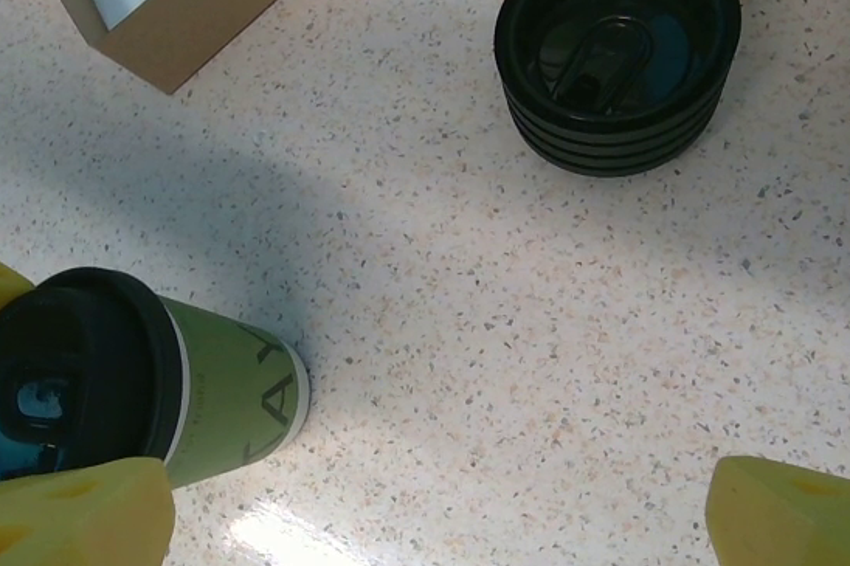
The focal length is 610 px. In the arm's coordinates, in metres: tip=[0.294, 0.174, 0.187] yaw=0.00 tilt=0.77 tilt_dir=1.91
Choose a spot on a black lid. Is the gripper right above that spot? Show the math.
Black lid: at (73, 372)
Going straight down, the gripper lands at: (564, 443)
Error right in the image: about -0.132 m
Error up in the image: about 0.025 m
Image right, in the arm's axes = (cos(yaw), sin(yaw)) = (cos(0.00), sin(0.00)) = (1.000, 0.000)
Image up, in the arm's axes = (-sin(yaw), cos(yaw)) = (0.000, 1.000)
Move = error right * image right + error up * image up = -0.132 * (1.000, 0.000) + 0.025 * (0.000, 1.000) = (-0.132, 0.025) m
Target = tip + move = (0.294, 0.174) + (-0.132, 0.025) = (0.162, 0.199) m
Distance to move = sqrt((-0.132)^2 + 0.025^2) = 0.134 m
Lined up (within 0.02 m)? 0.134 >= 0.02, so no
